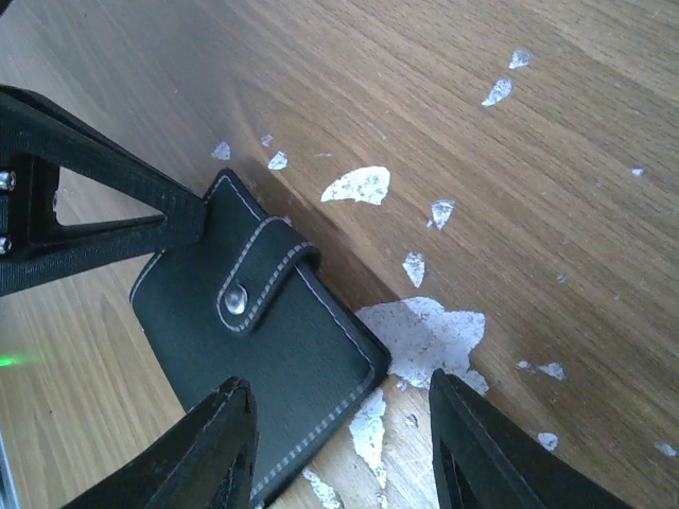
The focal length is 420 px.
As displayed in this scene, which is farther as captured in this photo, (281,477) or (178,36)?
(178,36)

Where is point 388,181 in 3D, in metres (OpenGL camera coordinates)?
(0.016, 0.025, -0.139)

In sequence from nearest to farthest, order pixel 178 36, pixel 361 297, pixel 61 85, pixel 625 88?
1. pixel 625 88
2. pixel 361 297
3. pixel 178 36
4. pixel 61 85

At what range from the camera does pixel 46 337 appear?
246 mm

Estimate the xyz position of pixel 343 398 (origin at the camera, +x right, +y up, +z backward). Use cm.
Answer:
(0.1, -4.0, -11.7)

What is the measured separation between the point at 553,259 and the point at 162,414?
0.170 meters

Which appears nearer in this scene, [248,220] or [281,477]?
[281,477]

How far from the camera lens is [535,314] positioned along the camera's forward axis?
11.2 centimetres

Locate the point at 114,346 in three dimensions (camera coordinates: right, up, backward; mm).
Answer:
(-116, -46, -210)

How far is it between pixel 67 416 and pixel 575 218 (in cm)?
26.0

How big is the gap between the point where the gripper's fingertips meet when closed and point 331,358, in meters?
0.026

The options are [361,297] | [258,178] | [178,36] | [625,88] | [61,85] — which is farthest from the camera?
[61,85]

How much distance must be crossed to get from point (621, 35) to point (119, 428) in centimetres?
24.8

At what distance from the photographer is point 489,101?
4.90 inches

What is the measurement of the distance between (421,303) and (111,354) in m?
0.167

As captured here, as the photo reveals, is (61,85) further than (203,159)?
Yes

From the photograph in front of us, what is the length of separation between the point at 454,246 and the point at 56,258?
134 millimetres

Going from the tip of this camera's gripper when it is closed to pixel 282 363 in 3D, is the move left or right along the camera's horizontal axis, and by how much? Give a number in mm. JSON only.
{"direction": "left", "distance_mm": 19}

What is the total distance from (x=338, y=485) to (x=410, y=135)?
0.386 ft

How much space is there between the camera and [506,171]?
0.393 feet

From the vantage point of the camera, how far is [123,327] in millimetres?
207

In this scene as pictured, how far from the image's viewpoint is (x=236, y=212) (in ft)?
0.513

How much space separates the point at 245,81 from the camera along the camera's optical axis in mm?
181

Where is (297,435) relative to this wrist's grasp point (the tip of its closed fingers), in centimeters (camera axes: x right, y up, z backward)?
(-1.3, -2.0, -2.7)

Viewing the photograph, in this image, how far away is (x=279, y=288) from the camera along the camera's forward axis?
13.8 cm

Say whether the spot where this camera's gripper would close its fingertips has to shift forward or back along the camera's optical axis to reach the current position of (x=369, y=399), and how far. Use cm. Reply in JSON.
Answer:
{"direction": "forward", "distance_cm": 3.8}

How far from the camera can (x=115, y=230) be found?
0.157 metres
